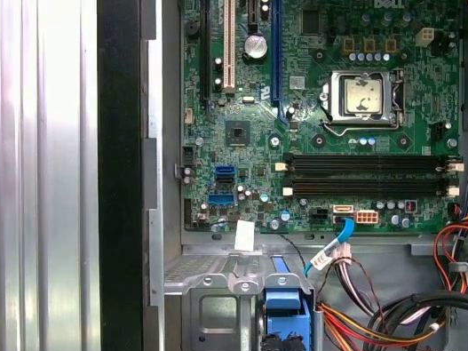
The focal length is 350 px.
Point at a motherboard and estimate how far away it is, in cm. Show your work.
Pixel: (322, 102)
Endpoints: (183, 116), (458, 116)
Size in the image = 458 − 183 = 275 px
Real size ≈ 24.6 cm
Distance = focal length × real size ÷ size in the image = 350 × 24.6 ÷ 275 = 31.3 cm
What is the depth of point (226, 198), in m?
0.309
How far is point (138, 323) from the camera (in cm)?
15.6
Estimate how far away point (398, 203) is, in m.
0.305
